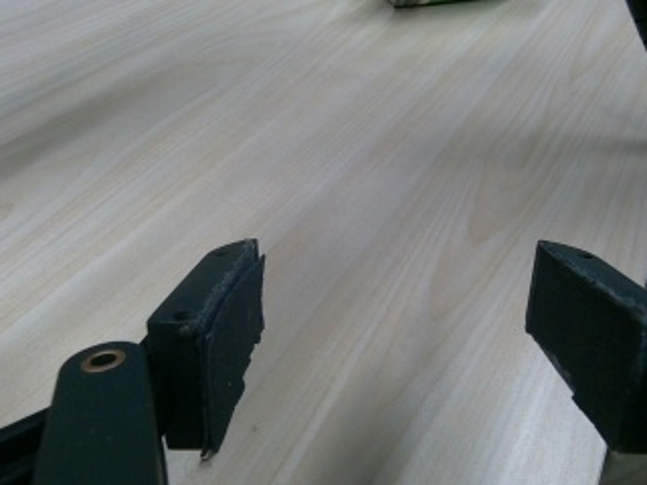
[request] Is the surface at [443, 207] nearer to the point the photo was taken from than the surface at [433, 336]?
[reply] no
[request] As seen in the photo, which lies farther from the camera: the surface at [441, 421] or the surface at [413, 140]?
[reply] the surface at [413, 140]
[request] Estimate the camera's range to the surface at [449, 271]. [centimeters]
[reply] 17.5 cm
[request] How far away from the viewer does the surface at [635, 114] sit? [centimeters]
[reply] 24.0 cm
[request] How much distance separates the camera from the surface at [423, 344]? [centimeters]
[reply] 15.6 cm
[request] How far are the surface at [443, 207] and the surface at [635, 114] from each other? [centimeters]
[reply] 14.8 cm
